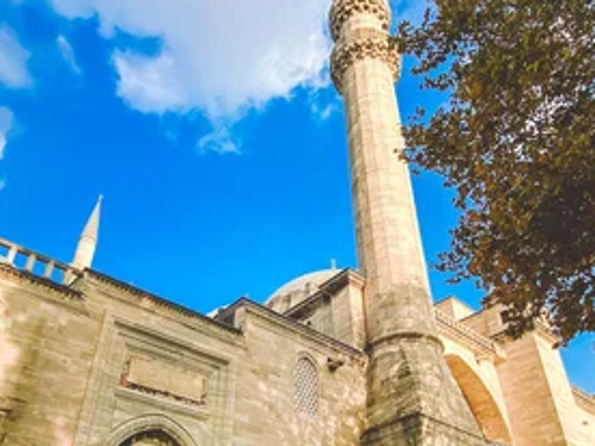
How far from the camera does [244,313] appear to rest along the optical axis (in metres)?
14.7

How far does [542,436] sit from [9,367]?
67.6ft

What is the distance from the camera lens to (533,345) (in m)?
23.9

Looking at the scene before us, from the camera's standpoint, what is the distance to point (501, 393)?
944 inches

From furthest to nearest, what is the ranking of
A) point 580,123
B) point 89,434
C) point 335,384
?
point 335,384 → point 89,434 → point 580,123

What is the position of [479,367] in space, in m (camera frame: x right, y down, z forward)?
(8.14, 6.52, 23.72)

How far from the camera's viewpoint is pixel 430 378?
1547 centimetres

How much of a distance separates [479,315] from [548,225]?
20.6 metres

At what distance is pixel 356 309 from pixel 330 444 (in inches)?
194

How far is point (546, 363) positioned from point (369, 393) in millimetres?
11702

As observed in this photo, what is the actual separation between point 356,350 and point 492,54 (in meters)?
11.2

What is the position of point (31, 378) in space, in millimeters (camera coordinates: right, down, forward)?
(-5025, 2996, 10316)

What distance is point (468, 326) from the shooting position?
25314 mm

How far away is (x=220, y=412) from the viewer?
41.7 feet

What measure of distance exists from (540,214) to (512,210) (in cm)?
41

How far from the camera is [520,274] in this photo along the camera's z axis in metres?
7.92

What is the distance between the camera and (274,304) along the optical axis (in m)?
26.8

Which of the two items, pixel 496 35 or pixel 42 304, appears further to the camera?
pixel 42 304

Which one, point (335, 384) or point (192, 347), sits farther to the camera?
point (335, 384)

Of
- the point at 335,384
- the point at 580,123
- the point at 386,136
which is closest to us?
the point at 580,123

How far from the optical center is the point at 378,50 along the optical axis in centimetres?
2256

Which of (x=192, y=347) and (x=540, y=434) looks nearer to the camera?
(x=192, y=347)

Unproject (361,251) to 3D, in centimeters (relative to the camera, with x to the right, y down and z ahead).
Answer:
(223, 109, 1911)
